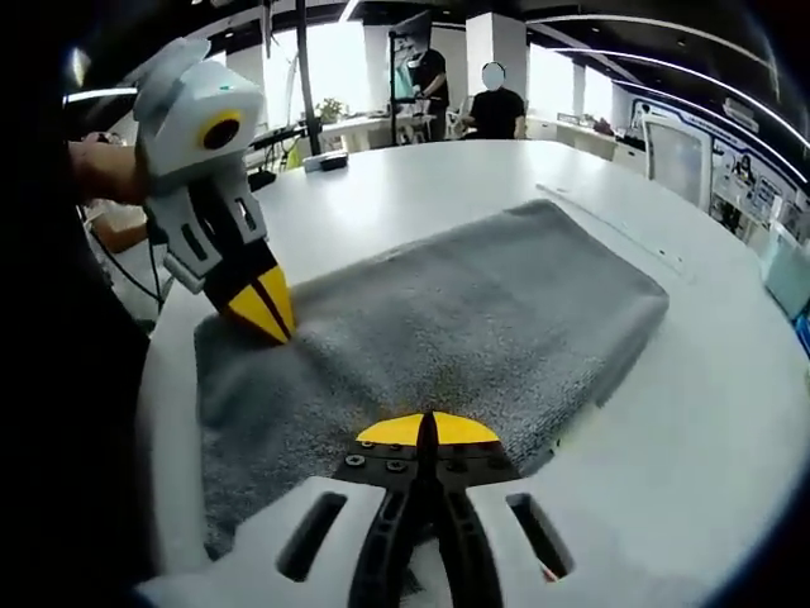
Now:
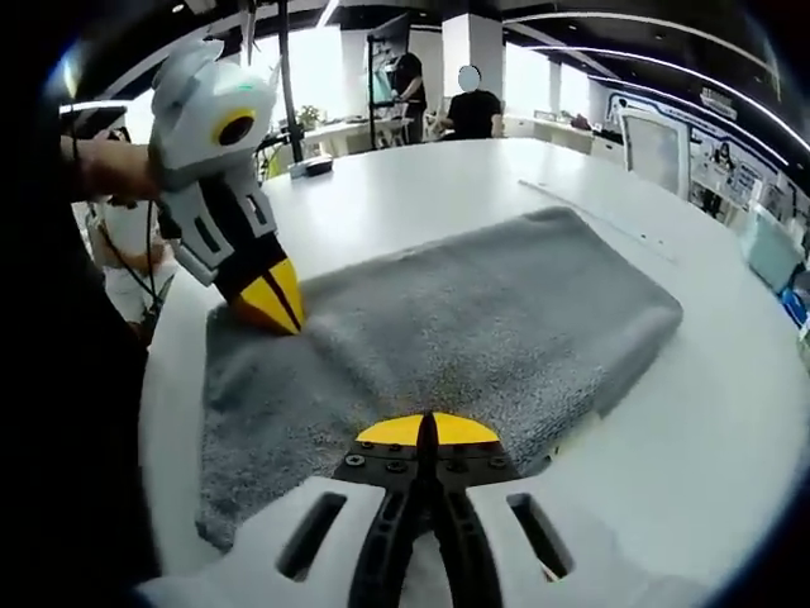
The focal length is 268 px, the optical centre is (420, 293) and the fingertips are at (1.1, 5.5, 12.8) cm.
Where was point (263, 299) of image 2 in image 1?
[252, 308]
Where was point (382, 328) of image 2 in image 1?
[376, 332]
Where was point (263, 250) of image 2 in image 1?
[253, 257]
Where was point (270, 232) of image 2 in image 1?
[259, 238]
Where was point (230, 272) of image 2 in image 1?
[218, 282]
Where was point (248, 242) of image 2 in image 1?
[237, 249]
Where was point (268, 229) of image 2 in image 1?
[258, 235]
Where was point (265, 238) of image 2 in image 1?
[254, 245]
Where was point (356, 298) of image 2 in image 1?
[347, 302]
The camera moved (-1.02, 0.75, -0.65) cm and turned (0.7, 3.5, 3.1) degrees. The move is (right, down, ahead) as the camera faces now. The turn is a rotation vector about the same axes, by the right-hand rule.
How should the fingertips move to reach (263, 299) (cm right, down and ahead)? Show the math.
Match in image 1: (252, 308)
Lens distortion: too large to triangulate
Estimated depth: about 15.0 cm
Right of the camera: about -10.0 cm
Down from the camera: about 0.4 cm
From the fingertips = (right, down, depth) - fingertips = (-10.0, 0.4, 15.0) - (1.1, 5.5, 12.8) = (-11.1, -5.1, 2.2) cm
Between the fingers? no
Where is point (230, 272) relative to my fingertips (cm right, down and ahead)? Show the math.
Match in image 1: (218, 282)
Lens distortion: too large to triangulate
Estimated depth: about 13.7 cm
Right of the camera: about -11.8 cm
Down from the camera: about -1.3 cm
From the fingertips = (right, down, depth) - fingertips = (-11.8, -1.3, 13.7) - (1.1, 5.5, 12.8) = (-12.9, -6.8, 0.9) cm
Between the fingers? no
